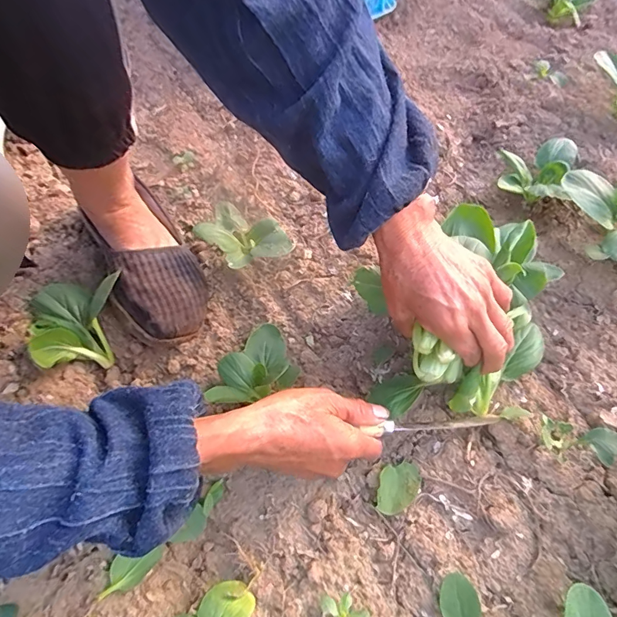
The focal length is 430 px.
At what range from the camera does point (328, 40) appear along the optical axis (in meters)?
0.270

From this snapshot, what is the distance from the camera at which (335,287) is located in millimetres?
484

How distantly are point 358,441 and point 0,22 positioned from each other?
32.4 centimetres

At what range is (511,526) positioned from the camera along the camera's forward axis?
339mm

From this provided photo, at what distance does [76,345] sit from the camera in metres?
0.459

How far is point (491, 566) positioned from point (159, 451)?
0.284 metres

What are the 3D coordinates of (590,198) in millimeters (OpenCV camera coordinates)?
(314, -122, 453)

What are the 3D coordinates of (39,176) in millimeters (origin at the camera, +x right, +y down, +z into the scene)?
(-368, -181, 644)

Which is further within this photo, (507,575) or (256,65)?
(507,575)

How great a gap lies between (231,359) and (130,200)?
0.203m

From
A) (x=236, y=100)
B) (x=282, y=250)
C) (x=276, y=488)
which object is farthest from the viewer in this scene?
(x=282, y=250)

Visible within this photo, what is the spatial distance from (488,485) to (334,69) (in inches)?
13.75

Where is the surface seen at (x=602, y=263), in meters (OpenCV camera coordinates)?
(0.365, -0.056, 0.502)

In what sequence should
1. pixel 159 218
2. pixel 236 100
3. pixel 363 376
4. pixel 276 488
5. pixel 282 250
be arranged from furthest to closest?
pixel 159 218
pixel 282 250
pixel 363 376
pixel 276 488
pixel 236 100

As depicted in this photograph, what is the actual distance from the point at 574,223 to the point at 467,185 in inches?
6.06

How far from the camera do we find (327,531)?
36.5 centimetres

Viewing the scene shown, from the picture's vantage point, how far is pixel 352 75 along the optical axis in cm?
28.5

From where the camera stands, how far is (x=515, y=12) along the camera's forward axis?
2.676 ft

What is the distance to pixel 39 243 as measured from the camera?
22.33 inches

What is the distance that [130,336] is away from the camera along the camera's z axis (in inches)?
18.87

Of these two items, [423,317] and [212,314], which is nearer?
[423,317]

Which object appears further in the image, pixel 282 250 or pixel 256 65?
pixel 282 250

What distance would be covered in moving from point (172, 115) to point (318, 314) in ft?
1.525
